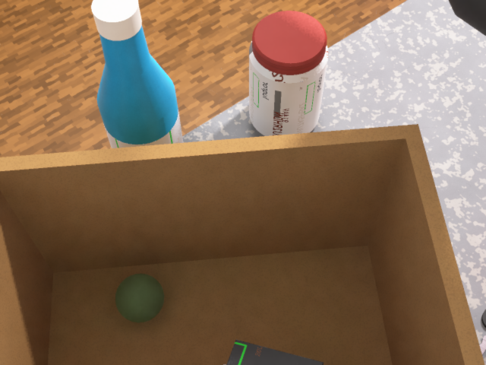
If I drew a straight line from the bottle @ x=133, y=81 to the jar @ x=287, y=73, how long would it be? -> Roughly 150 mm.
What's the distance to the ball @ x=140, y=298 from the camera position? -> Roughly 525 mm.
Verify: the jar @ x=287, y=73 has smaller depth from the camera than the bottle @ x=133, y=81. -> Nope.
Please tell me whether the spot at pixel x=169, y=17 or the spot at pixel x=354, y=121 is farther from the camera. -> The spot at pixel x=169, y=17.
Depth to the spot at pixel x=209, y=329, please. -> Roughly 550 mm.
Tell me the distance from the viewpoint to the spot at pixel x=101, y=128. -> Roughly 1715 mm.
